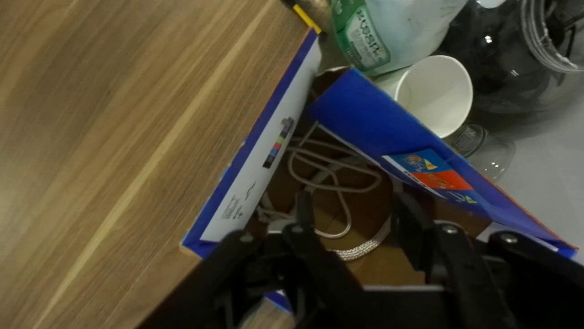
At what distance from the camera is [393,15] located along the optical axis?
30.8 cm

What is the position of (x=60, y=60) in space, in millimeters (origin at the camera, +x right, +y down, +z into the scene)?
(-272, -124, 390)

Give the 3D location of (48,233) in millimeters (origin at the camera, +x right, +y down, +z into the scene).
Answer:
(-306, 84, 419)

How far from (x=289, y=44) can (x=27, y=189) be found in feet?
1.209

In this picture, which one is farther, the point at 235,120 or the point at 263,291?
the point at 235,120

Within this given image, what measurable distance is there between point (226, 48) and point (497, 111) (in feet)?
1.141

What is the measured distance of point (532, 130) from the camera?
426 mm

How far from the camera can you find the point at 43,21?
0.382m

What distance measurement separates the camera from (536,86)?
0.401 m

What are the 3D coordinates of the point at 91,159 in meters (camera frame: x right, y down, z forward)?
(-0.249, -0.008, 0.413)

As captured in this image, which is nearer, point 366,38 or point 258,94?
point 366,38

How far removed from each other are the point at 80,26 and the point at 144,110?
0.115 metres

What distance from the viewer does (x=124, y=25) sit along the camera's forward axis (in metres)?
0.397

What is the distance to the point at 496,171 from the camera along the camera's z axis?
43.1 centimetres

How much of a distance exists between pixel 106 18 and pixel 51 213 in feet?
0.807

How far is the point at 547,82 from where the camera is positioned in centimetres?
39.9

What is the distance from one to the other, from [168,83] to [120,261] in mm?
239

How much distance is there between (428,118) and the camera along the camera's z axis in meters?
0.421

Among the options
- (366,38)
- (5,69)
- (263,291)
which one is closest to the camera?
(263,291)

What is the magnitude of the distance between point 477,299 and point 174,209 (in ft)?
1.353

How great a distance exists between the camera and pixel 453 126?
0.382 m

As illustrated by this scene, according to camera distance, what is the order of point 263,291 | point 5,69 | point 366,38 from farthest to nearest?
1. point 5,69
2. point 366,38
3. point 263,291

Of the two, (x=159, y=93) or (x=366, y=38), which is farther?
(x=159, y=93)
